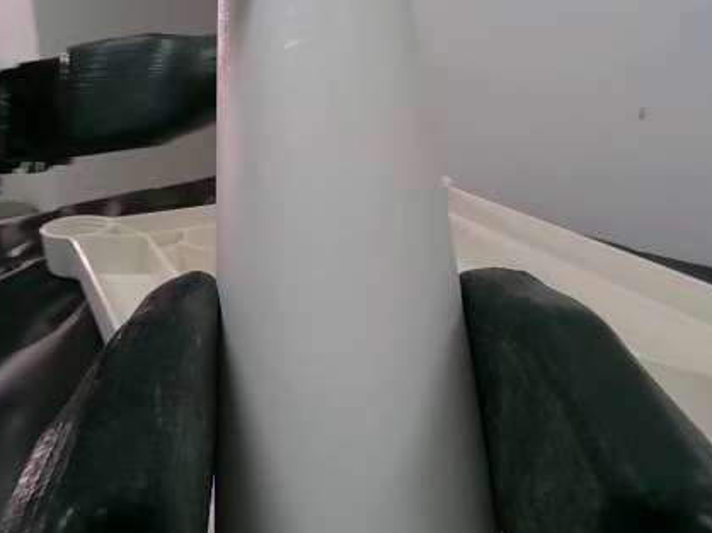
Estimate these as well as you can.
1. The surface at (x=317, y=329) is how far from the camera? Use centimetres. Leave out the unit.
7.9
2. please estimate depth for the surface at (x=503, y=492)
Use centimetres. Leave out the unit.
7.7
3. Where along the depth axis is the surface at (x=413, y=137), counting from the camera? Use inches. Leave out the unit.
3.6
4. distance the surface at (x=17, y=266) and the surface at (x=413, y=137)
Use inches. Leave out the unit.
20.3
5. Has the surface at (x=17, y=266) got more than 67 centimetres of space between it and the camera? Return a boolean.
False
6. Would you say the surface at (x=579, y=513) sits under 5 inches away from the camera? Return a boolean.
True
